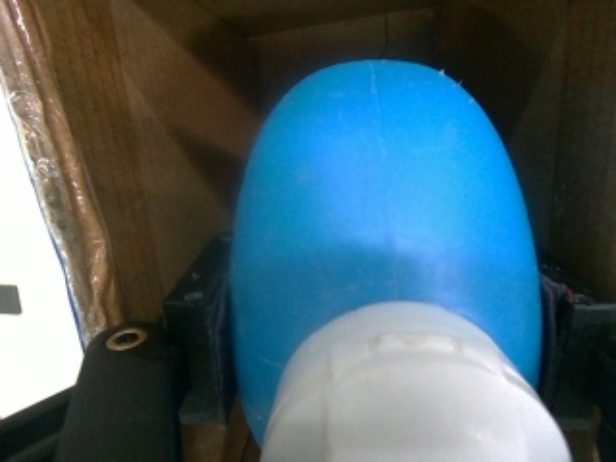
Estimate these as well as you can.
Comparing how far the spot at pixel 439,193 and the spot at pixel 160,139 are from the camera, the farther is the spot at pixel 160,139.
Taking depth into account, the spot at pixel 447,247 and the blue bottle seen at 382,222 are 1 centimeter apart.
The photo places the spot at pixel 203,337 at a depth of 7 centimeters.
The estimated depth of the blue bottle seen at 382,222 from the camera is 7 centimeters.
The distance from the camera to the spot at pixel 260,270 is 7 centimeters.
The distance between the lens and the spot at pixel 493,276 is 7 centimeters.
